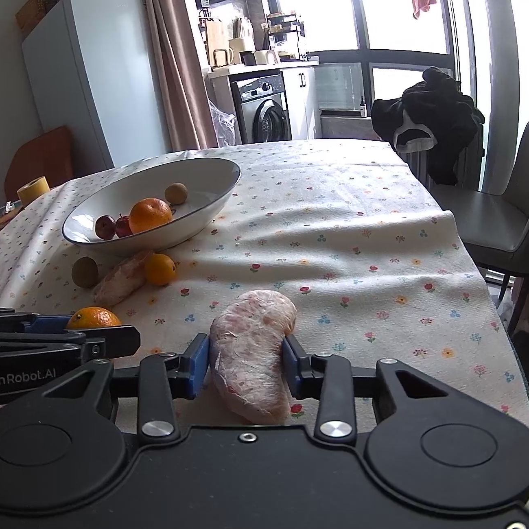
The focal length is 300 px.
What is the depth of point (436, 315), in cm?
16.6
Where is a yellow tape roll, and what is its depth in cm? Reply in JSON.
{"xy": [36, 188], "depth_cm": 55.7}
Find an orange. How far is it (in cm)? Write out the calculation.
Position in the image: (149, 213)
Edges: (128, 220), (169, 206)
Span in the image = sqrt((169 - 128)^2 + (220 - 206)^2) = 43 px
True span: about 4.1 cm
Depth = focal length * true span / span in the image = 300 * 4.1 / 43 = 28.6 cm
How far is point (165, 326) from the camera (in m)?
0.204
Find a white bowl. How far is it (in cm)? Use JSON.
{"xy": [210, 180], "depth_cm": 35.4}
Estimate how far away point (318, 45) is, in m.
2.231
